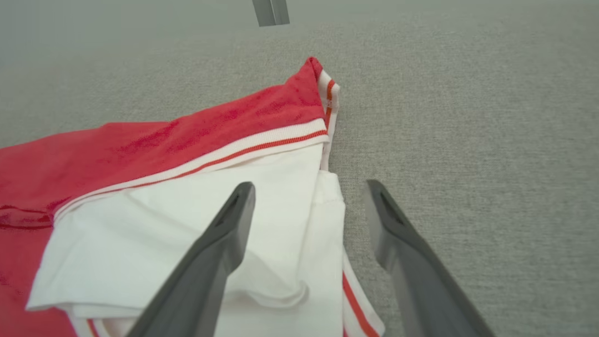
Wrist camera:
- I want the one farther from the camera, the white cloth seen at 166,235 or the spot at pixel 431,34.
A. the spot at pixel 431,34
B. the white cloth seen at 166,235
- A
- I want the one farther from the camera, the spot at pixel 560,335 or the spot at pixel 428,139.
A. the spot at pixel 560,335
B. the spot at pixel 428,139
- B
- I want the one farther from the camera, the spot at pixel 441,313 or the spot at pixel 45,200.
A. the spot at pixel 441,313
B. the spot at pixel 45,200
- B
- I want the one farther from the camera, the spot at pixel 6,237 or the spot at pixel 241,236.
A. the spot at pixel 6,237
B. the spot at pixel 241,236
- A
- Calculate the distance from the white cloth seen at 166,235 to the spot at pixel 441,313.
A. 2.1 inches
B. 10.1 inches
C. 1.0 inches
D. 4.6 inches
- D
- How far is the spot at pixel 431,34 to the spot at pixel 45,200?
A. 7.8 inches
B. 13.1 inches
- B
